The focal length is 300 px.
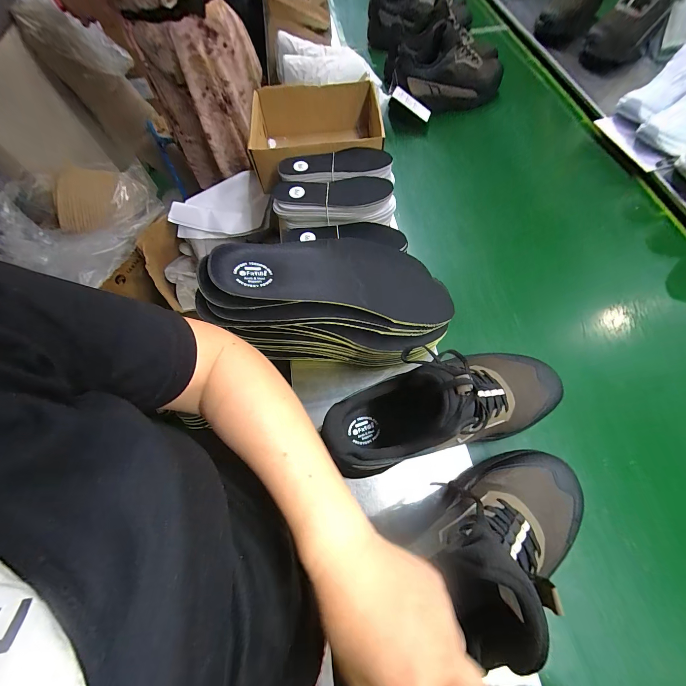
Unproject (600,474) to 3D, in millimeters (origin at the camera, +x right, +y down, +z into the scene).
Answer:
(360, 184, 416)

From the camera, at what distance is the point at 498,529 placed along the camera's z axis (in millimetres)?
278

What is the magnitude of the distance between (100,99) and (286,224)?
113.3 cm

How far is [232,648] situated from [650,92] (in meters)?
1.101

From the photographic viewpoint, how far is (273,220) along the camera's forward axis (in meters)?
0.886

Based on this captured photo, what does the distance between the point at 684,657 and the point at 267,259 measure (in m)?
0.626

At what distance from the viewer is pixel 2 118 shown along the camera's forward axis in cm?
103.1

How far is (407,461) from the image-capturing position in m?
0.476

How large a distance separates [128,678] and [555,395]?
441mm

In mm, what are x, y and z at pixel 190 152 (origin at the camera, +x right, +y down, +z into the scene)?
(-522, -653, 1017)

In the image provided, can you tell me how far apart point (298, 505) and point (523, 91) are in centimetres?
126.3

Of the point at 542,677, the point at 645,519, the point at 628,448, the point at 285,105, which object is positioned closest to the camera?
the point at 542,677

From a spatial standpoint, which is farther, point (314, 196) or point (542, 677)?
point (314, 196)

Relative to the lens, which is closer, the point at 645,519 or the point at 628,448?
the point at 645,519

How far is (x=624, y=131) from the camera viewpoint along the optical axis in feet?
2.156

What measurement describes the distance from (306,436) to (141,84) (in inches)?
71.06

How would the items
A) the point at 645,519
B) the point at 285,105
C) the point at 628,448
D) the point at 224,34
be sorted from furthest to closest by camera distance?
the point at 224,34
the point at 285,105
the point at 628,448
the point at 645,519

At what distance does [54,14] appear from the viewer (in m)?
0.889

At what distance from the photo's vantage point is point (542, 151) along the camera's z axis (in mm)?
1054

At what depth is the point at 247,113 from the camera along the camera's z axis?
82.0cm

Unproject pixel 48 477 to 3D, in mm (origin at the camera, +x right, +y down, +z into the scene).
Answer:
(-115, 52, 116)

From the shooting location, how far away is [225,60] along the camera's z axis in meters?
0.726
